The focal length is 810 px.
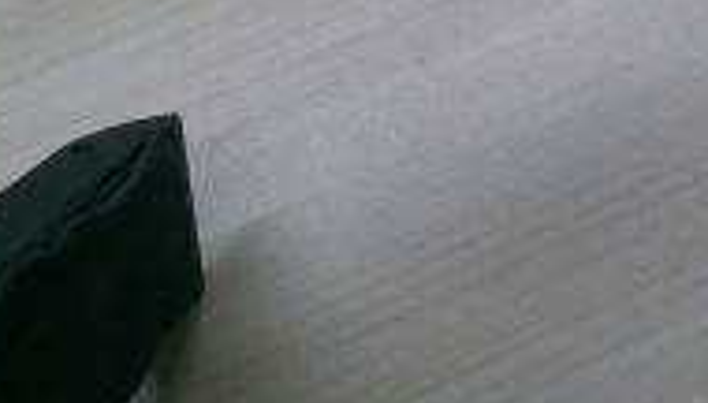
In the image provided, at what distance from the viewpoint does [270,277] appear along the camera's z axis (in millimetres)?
105

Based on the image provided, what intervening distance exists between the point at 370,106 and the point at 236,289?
0.03m

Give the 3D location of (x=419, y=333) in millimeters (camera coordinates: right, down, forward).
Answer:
(8, 16, 99)

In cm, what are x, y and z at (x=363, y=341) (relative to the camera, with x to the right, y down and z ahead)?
(0.2, 1.6, 10.0)

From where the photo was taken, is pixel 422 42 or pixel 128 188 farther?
pixel 422 42

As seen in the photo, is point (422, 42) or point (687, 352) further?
point (422, 42)

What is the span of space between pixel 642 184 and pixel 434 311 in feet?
0.10

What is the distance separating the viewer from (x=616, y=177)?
101 mm

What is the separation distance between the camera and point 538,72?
10.8 cm

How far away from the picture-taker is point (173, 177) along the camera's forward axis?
8.7 centimetres

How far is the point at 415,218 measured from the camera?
104 millimetres

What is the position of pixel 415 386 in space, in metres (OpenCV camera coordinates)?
(0.008, 0.021, 0.097)

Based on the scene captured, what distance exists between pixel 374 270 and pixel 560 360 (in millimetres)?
25

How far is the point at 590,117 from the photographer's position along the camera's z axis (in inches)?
4.10

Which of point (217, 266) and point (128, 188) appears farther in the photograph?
point (217, 266)

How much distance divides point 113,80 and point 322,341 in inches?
1.89

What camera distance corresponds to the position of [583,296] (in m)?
0.10

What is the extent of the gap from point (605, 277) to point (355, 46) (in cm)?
4.7

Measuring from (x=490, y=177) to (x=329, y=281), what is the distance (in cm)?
2.4

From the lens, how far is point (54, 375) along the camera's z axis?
0.07 metres

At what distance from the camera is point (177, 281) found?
90 millimetres
